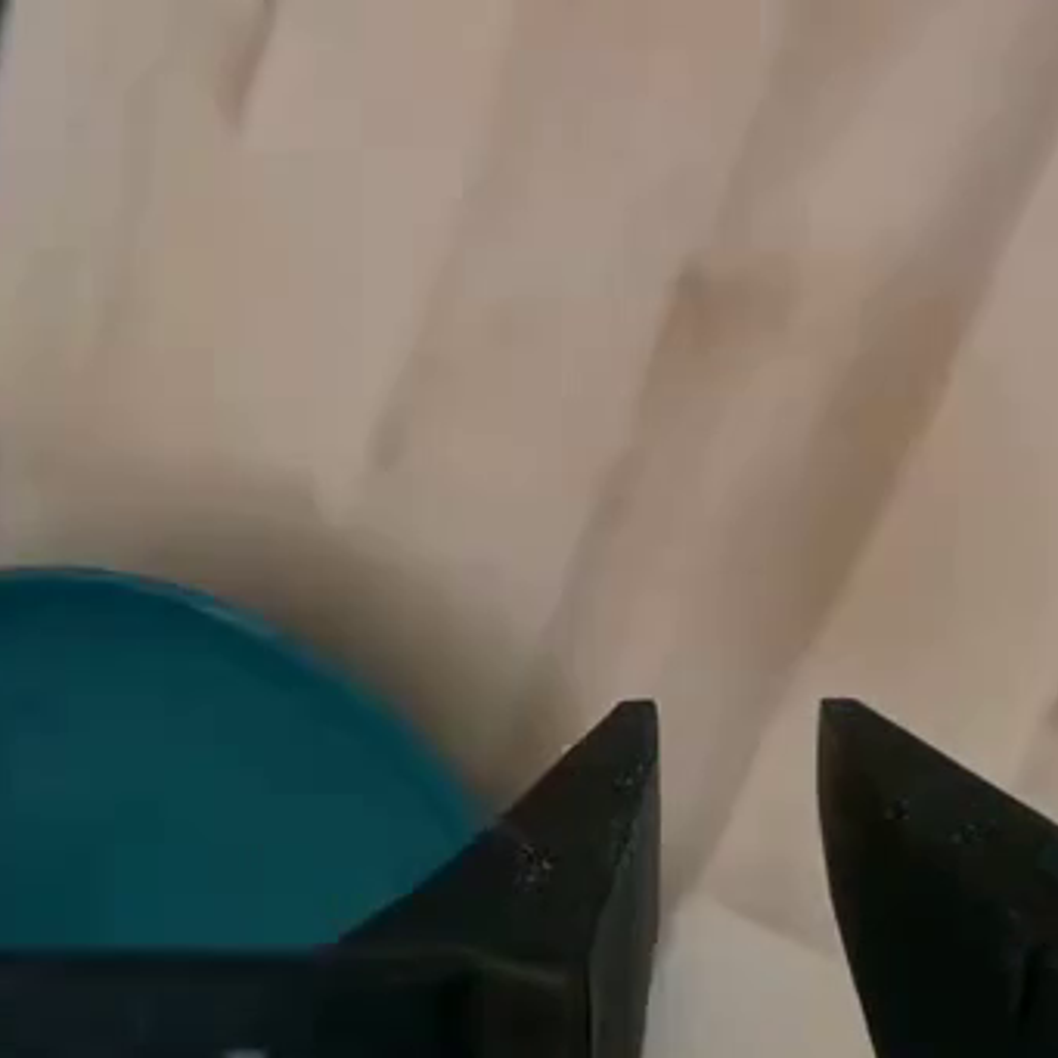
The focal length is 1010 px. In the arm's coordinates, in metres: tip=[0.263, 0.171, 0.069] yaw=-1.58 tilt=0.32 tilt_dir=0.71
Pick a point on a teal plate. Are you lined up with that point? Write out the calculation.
Teal plate: pixel (63, 771)
Spot straight below the gripper: (802, 616)
Gap right in the picture ≈ -0.153 m
Gap up in the picture ≈ -0.036 m
Picture right, in the arm's axes = (cos(yaw), sin(yaw)) = (cos(-1.58), sin(-1.58)) = (-0.009, -1.000)
Picture up, in the arm's axes = (-sin(yaw), cos(yaw)) = (1.000, -0.009)
Move = gap right × picture right + gap up × picture up = -0.153 × (-0.009, -1.000) + (-0.036) × (1.000, -0.009) = (-0.035, 0.153) m
Target = tip + move = (0.263, 0.171) + (-0.035, 0.153) = (0.228, 0.324) m
Distance to move = √((-0.035)² + 0.153²) = 0.157 m
Lined up (within 0.02 m)? 0.157 ≥ 0.02, so no
